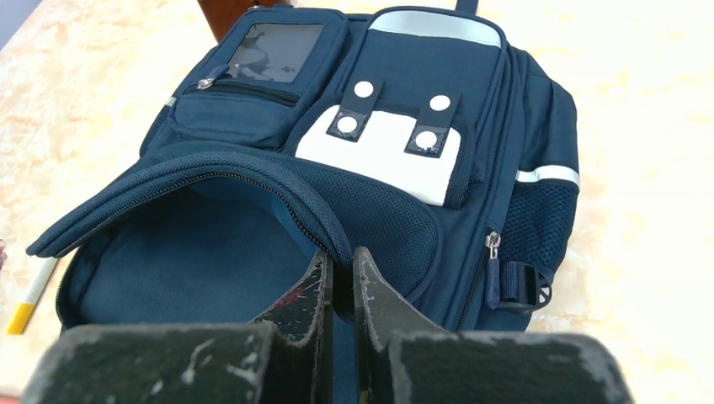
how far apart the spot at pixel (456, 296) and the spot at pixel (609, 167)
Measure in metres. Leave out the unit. 0.219
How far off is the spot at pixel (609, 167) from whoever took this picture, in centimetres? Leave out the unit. 31.8
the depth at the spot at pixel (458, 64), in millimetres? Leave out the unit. 281
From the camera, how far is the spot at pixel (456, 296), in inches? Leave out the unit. 8.0
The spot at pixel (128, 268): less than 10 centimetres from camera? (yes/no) no
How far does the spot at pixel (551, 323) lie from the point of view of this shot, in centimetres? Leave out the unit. 27.8
